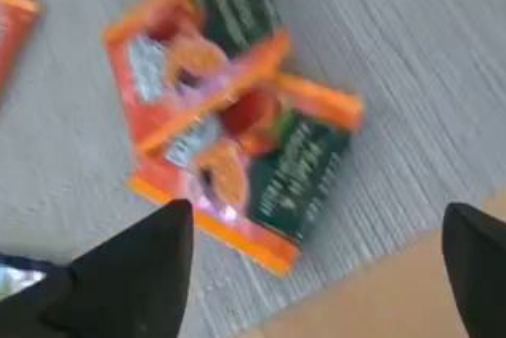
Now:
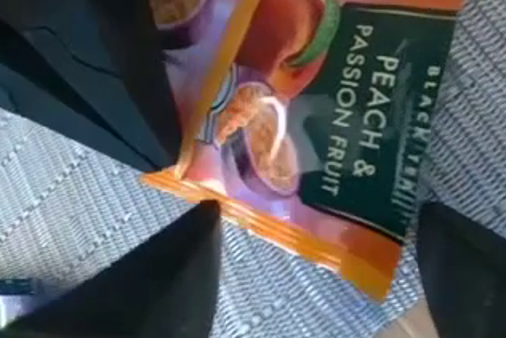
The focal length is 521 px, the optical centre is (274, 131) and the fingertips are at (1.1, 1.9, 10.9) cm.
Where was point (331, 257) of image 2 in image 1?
[263, 253]
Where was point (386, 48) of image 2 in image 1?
[312, 138]
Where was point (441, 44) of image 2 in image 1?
[342, 145]
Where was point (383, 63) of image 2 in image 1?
[309, 146]
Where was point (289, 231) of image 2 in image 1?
[233, 233]
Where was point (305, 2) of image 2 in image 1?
[273, 100]
